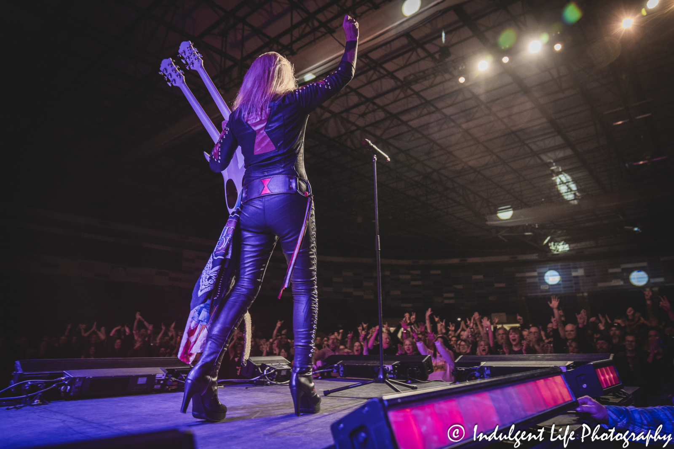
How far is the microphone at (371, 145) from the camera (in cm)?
300.8
